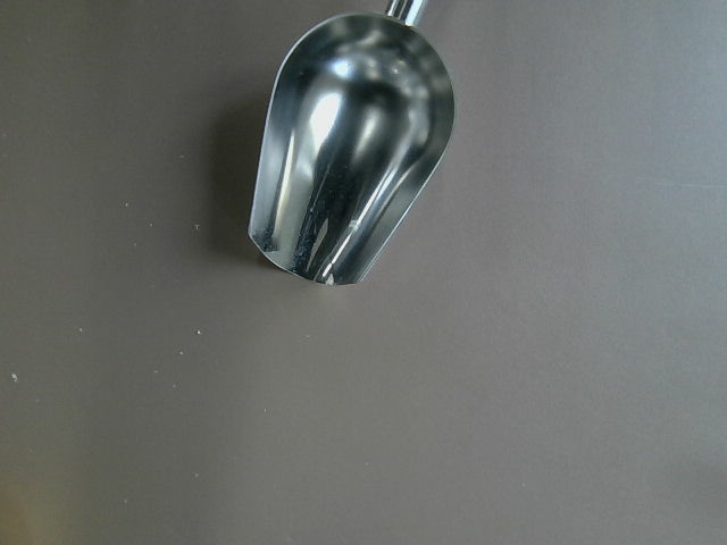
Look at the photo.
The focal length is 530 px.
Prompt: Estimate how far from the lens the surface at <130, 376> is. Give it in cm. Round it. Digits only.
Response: 32

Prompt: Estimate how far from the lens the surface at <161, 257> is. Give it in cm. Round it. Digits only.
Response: 32

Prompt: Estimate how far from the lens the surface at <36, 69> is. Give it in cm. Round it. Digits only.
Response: 31

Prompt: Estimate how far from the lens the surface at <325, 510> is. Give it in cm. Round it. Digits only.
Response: 32

